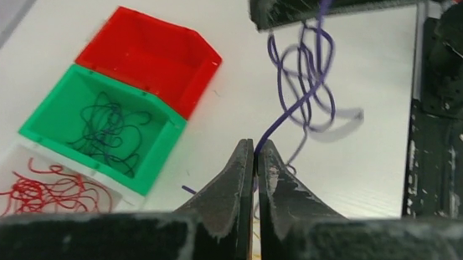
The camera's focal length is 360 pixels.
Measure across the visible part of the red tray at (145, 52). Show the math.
Physical size ≈ 18.0 cm
Opposite edges: (100, 29), (206, 83)
Size in the image = √((206 − 100)² + (83 − 29)²) = 119 px
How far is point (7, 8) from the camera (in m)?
0.66
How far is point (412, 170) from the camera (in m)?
0.53
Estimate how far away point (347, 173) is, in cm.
52.9
